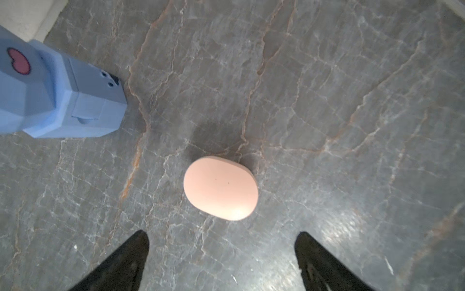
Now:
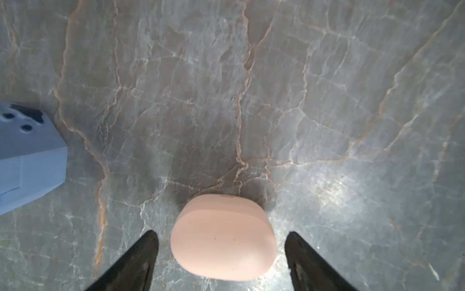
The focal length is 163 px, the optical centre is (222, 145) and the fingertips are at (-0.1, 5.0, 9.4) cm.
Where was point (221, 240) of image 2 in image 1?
[219, 183]
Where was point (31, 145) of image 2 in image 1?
[110, 95]
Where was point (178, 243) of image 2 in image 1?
[189, 179]
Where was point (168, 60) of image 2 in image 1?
[207, 60]
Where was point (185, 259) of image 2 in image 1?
[192, 192]
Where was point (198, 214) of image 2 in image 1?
[207, 160]
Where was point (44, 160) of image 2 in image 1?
[114, 108]
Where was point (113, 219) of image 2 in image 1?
[143, 164]
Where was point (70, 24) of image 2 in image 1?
[151, 28]
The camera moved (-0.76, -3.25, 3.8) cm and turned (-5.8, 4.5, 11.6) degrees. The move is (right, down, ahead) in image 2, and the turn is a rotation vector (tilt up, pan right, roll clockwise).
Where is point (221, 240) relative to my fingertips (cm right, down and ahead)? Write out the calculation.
Same point in image 1: (219, 183)
Lens distortion: small
Corrected for the turn = (219, 183) rotated by (5.8, -4.5, -11.6) degrees = (212, 167)
Parallax in y = 167 - 240 = -73 px
Pixels from centre = 167 - 145 = 22 px
Depth = (focal length × move down - pixels from centre × move ahead) / parallax = (163 × (-3.25) - 22 × 3.8) / (-73) = (-529.75 - 83.6) / (-73) = -613.35 / (-73) = 8.4 cm
Right of the camera ≈ -0.1 cm
Down from the camera ≈ 4.6 cm
Offset = (right, down, depth) - fingertips = (-0.1, 4.6, 8.4) - (-0.1, 5.0, 9.4) = (0.0, -0.4, -1.0) cm
Between the fingers? yes
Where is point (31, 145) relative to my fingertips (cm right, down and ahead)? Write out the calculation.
Same point in image 1: (110, 95)
Lens distortion: small
Corrected for the turn = (110, 95) rotated by (5.8, -4.5, -11.6) degrees = (76, 100)
Parallax in x = 76 - 31 = 45 px
Pixels from centre = 76 - 222 = -146 px
Depth = (focal length × move right - pixels from centre × move ahead) / parallax = (163 × (-0.76) - (-146) × 3.8) / 45 = (-123.88 - (-554.8)) / 45 = 430.92 / 45 = 9.6 cm
Right of the camera = (x - centre x) × depth / focal length = (31 - 222) × 9.6 / 163 = -11.2 cm
Down from the camera = (y - centre y) × depth / focal length = (145 - 145) × 9.6 / 163 = 0.0 cm
Offset = (right, down, depth) - fingertips = (-11.2, 0.0, 9.6) - (-0.1, 5.0, 9.4) = (-11.1, -5.0, 0.2) cm
Between the fingers? no
